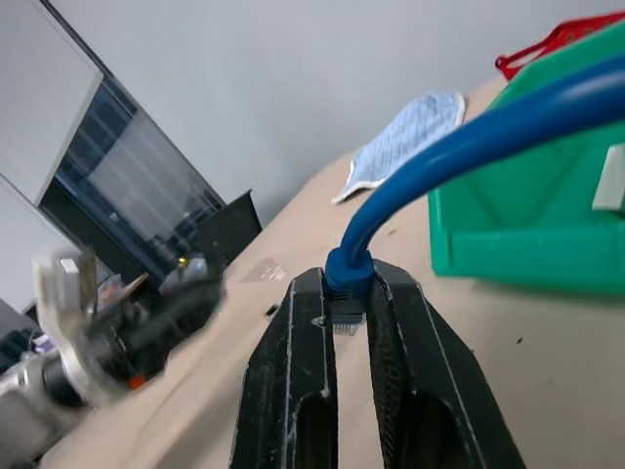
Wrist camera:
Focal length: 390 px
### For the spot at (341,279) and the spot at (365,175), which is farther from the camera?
The spot at (365,175).

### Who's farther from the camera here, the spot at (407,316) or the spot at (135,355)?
The spot at (135,355).

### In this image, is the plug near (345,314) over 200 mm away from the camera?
No.

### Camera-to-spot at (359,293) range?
87 mm.

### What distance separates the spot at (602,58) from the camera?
247 mm.

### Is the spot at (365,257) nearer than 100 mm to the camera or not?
Yes.

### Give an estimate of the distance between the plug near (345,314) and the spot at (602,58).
273 mm.

